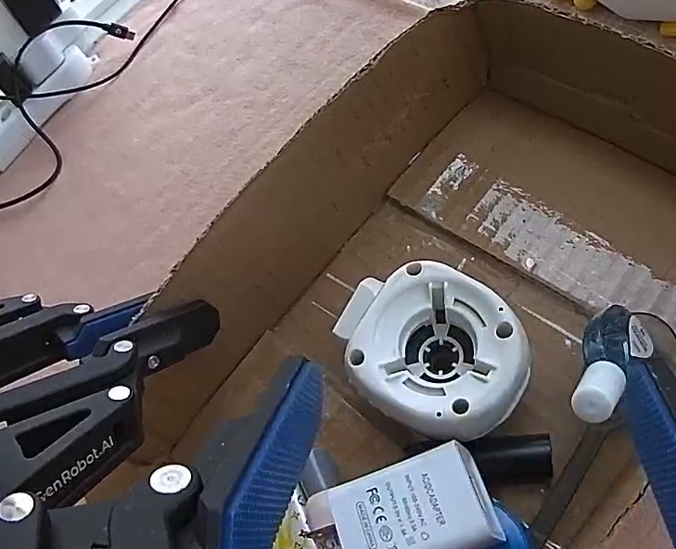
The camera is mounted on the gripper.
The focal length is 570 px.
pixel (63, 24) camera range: 39.8 cm
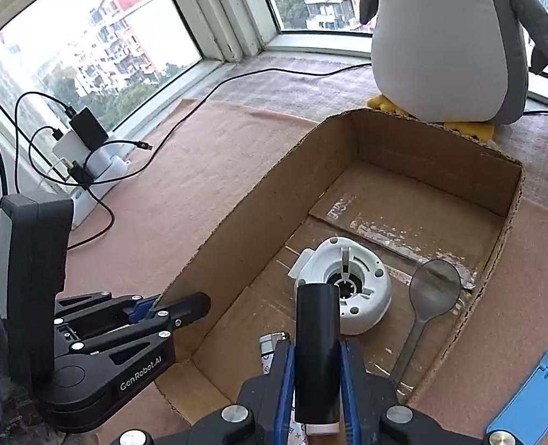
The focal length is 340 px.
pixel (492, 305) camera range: 19.4 cm
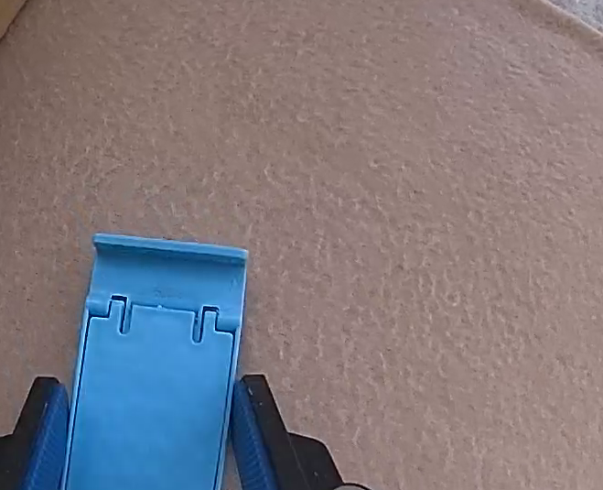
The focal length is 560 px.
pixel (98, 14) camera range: 15.3 cm
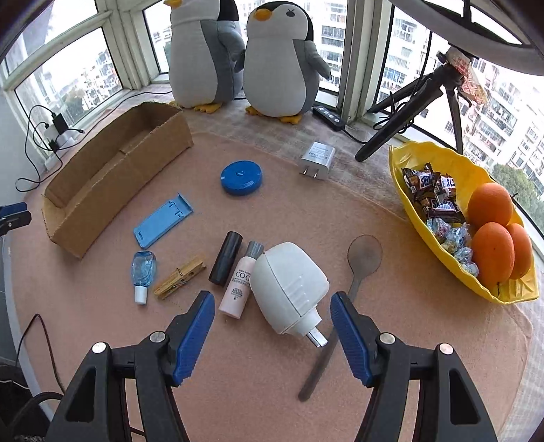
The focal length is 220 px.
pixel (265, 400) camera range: 13.4 cm
